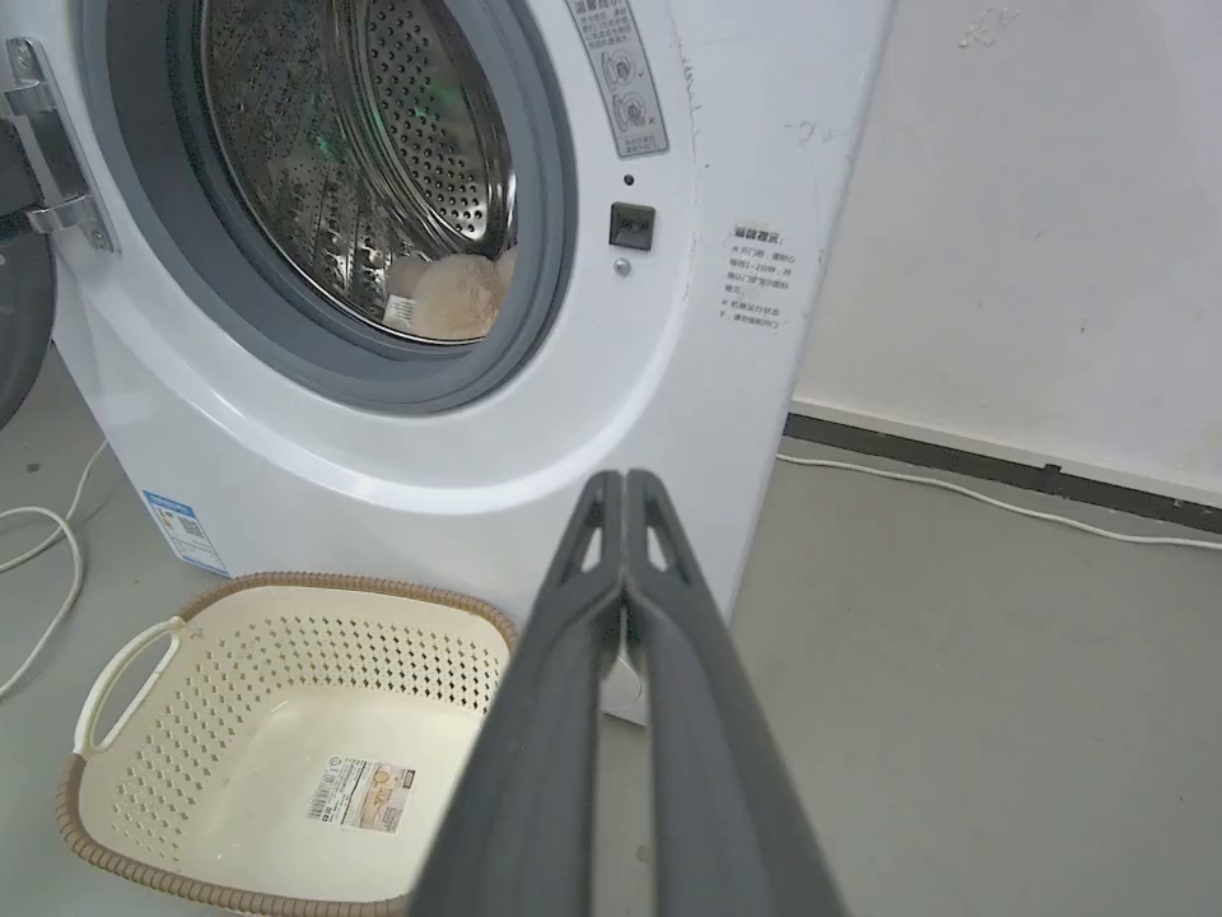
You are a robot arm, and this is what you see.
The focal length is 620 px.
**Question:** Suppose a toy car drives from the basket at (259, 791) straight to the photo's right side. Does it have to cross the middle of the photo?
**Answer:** yes

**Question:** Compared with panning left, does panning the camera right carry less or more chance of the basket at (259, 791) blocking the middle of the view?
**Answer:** less

